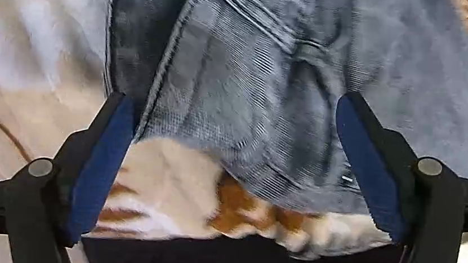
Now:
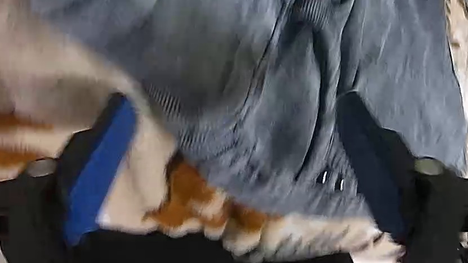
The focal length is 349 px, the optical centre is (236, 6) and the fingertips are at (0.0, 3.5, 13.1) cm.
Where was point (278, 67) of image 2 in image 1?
[288, 102]
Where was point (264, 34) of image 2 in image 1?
[274, 81]
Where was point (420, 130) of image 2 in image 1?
[451, 125]
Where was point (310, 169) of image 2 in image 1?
[330, 174]
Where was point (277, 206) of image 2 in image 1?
[311, 207]
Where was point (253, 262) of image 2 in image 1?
[309, 258]
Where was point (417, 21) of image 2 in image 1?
[429, 28]
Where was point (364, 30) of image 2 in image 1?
[364, 56]
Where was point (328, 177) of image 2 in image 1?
[349, 180]
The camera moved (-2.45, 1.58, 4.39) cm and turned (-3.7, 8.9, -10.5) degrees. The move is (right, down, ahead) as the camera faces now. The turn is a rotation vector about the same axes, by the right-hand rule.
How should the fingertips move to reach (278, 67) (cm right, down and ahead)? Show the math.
Match in image 1: (288, 102)
Lens distortion: small
Corrected for the turn = (288, 102) rotated by (3.7, -8.9, 10.5) degrees = (217, 80)
Disparity in x = 217 - 278 = -61 px
Pixels from centre = 217 - 236 = -19 px
Depth = (focal length * move right - pixels from centre * move ahead) / disparity = (349 * (-2.45) - (-19) * 4.39) / (-61) = (-855.05 - (-83.41)) / (-61) = -771.64 / (-61) = 12.6 cm
Right of the camera = (x - centre x) * depth / focal length = (278 - 236) * 12.6 / 349 = 1.5 cm
Down from the camera = (y - centre y) * depth / focal length = (67 - 6) * 12.6 / 349 = 2.2 cm
Offset = (right, down, depth) - fingertips = (1.5, 2.2, 12.6) - (0.0, 3.5, 13.1) = (1.5, -1.3, -0.5) cm
Is that point where the fingertips would close? maybe
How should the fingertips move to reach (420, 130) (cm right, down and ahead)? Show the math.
Match in image 1: (451, 125)
Lens distortion: too large to triangulate
Depth by eye: about 26.1 cm
Right of the camera: about 16.2 cm
Down from the camera: about 10.9 cm
Offset = (right, down, depth) - fingertips = (16.2, 10.9, 26.1) - (0.0, 3.5, 13.1) = (16.2, 7.4, 13.0) cm
Is that point where the fingertips would close? no
